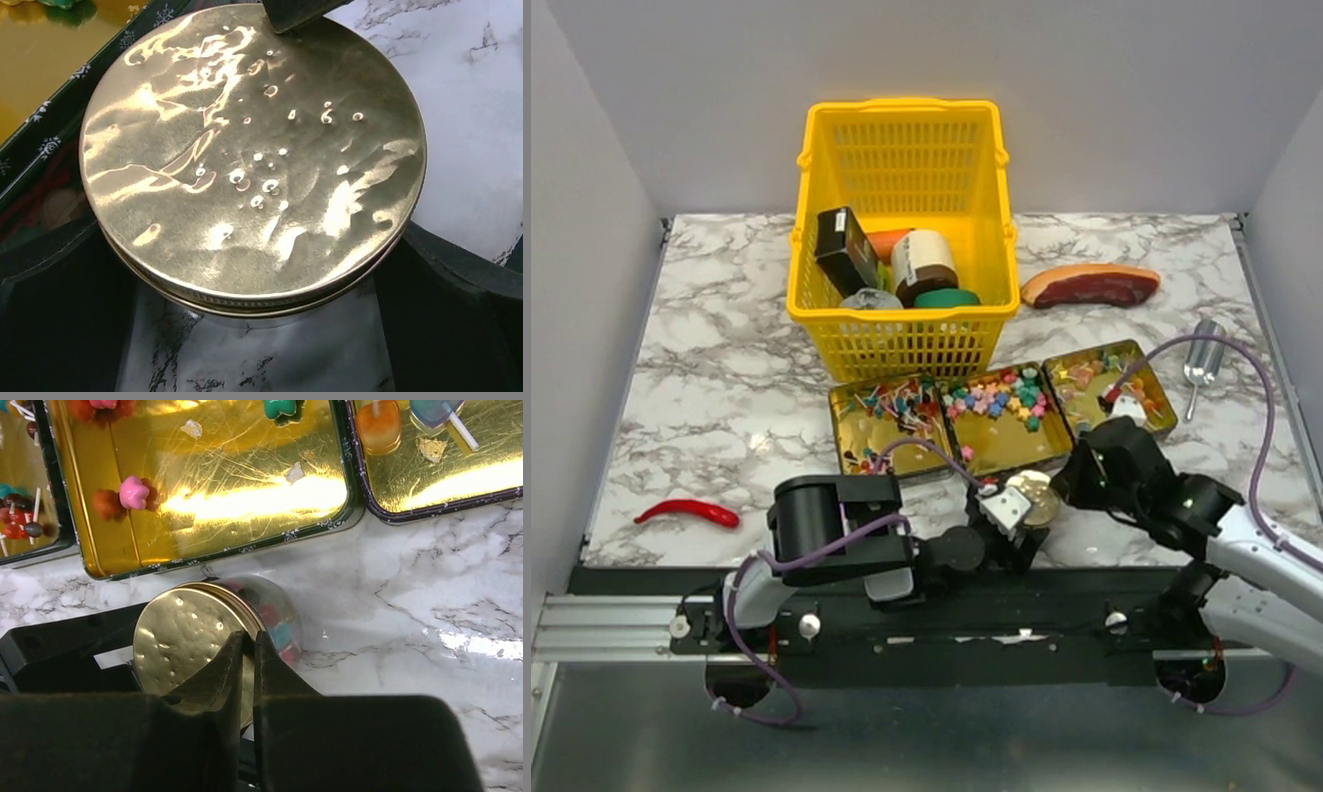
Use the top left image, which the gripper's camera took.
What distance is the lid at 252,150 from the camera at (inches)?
3.6in
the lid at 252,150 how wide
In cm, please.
7.8cm
